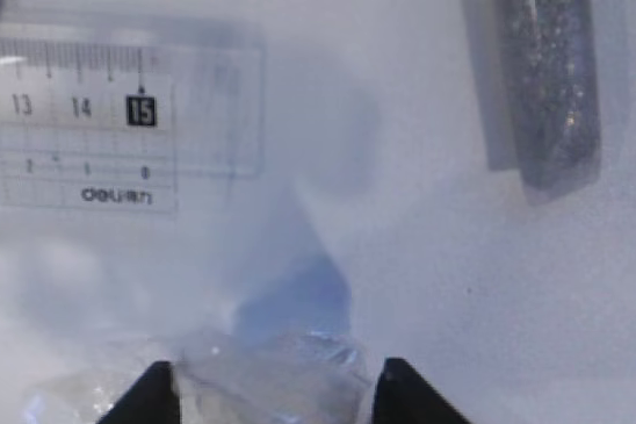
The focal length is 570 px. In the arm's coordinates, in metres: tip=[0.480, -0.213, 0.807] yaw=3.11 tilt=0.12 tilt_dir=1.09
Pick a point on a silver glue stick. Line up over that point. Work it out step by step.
Silver glue stick: pixel (550, 94)
Spot straight below the gripper: (274, 376)
Error right in the picture ≈ 0.046 m
Error up in the picture ≈ 0.058 m
Picture right, in the arm's axes = (cos(yaw), sin(yaw)) = (cos(3.11), sin(3.11)) = (-1.000, 0.032)
Picture up, in the arm's axes = (-sin(yaw), cos(yaw)) = (-0.032, -1.000)
Move = error right × picture right + error up × picture up = 0.046 × (-1.000, 0.032) + 0.058 × (-0.032, -1.000) = (-0.048, -0.057) m
New position = tip + move = (0.480, -0.213) + (-0.048, -0.057) = (0.432, -0.270) m
Length of the move = √((-0.048)² + (-0.057)²) = 0.075 m
Already lined up (within 0.02 m)? 0.075 ≥ 0.02, so no
